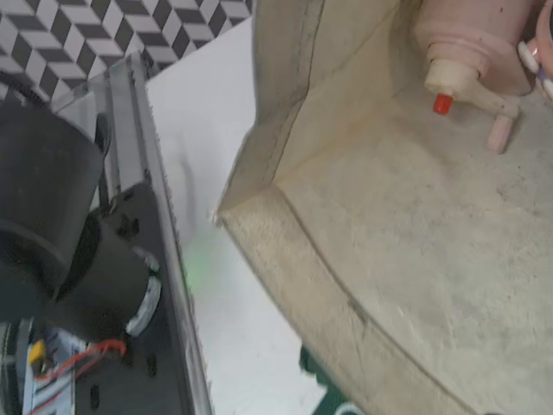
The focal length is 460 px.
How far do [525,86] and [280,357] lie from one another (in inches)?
7.62

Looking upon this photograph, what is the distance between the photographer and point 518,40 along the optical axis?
24.3cm

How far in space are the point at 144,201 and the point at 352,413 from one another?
0.650 ft

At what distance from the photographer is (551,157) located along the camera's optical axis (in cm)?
25.3

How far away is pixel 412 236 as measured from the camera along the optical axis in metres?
0.258

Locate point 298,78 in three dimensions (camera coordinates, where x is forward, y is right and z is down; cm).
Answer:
(20.6, 0.9, -5.5)

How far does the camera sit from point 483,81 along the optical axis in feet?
0.856

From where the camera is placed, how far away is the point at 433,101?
29.1cm

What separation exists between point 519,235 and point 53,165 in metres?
0.225

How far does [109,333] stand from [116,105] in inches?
9.69

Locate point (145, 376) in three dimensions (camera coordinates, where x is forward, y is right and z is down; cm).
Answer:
(26.0, -7.4, 8.8)

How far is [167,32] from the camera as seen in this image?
1.601 ft

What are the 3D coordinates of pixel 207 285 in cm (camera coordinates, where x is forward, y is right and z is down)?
(29.4, -4.5, 4.5)

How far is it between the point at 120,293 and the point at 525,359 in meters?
0.202

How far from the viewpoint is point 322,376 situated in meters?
0.245

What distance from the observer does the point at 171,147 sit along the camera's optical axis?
38.2 cm

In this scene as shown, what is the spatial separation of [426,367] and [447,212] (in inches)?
3.06

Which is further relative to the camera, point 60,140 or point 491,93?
point 491,93

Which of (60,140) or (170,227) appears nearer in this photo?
(60,140)

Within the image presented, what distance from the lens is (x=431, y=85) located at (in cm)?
25.5
